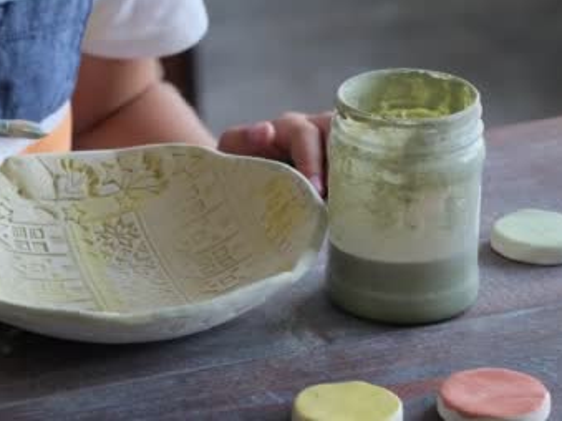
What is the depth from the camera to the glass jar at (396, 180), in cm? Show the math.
Edge pixels: (406, 67), (406, 324)
Real size across the view ≈ 11.3 cm
Size in the image = 324 − 67 = 257 px
Focal length ≈ 2480 px
Distance from the camera = focal length × real size / size in the image = 2480 × 11.3 / 257 = 109.0 cm
